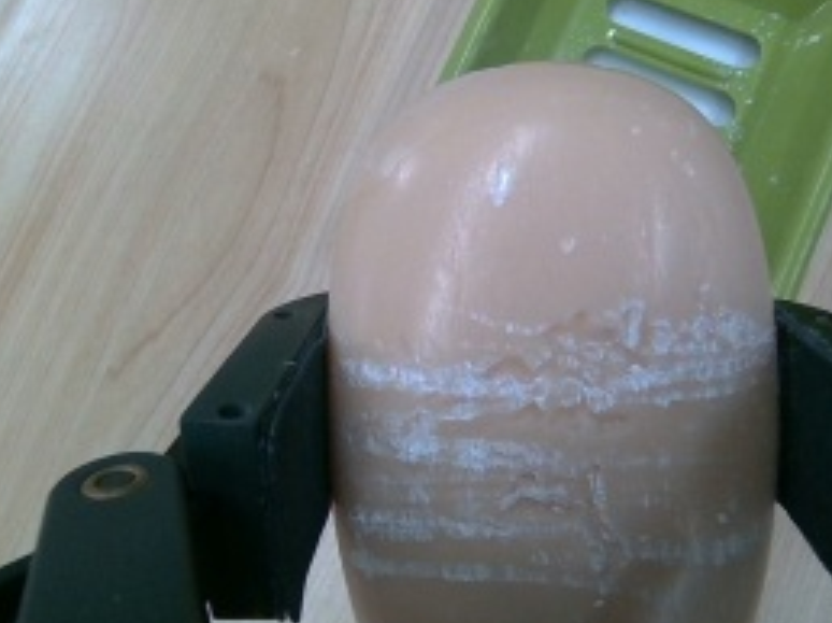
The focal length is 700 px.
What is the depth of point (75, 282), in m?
0.203
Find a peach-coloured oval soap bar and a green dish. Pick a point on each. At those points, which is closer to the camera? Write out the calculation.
Peach-coloured oval soap bar: at (556, 340), depth: about 7.1 cm
Green dish: at (765, 27), depth: about 18.6 cm
Compare the depths: 7.1 < 18.6
Answer: peach-coloured oval soap bar
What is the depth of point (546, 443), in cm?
7.1
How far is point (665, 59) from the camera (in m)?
0.190
